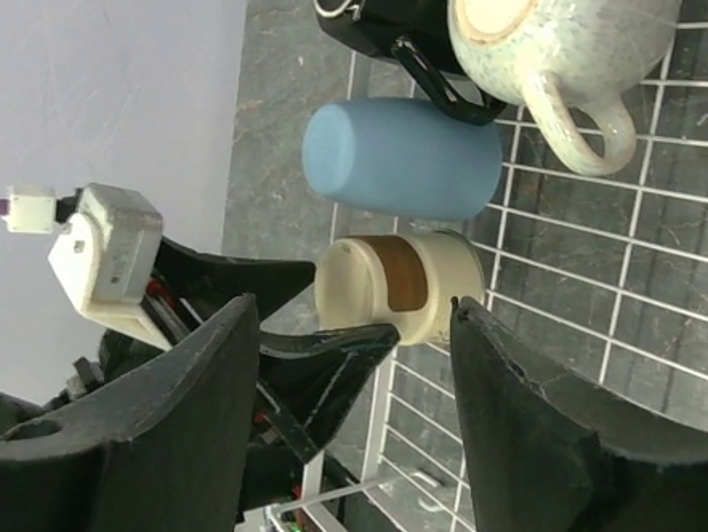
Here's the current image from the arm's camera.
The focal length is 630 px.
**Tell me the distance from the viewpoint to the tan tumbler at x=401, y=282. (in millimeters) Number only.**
359

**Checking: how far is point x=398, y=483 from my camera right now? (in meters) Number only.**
0.543

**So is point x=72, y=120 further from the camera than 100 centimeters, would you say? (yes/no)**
No

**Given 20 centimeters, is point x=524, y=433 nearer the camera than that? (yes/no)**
Yes

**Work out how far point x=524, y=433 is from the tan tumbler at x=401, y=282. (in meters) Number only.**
0.277

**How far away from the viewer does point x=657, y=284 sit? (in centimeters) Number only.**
35.0

